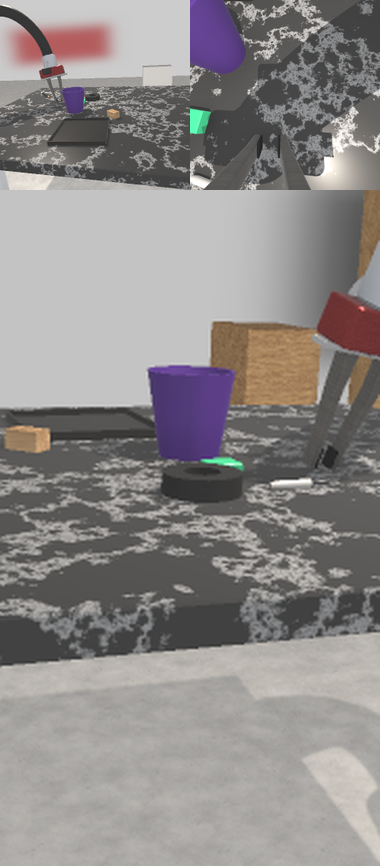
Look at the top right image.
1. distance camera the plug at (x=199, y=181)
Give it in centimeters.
12.6
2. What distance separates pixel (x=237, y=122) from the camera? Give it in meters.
0.145
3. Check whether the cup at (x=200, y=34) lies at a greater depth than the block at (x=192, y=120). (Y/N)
N
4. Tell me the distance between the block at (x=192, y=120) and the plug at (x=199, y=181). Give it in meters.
0.066
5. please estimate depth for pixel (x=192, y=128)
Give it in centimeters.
13.5
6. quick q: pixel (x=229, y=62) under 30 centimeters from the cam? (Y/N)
Y
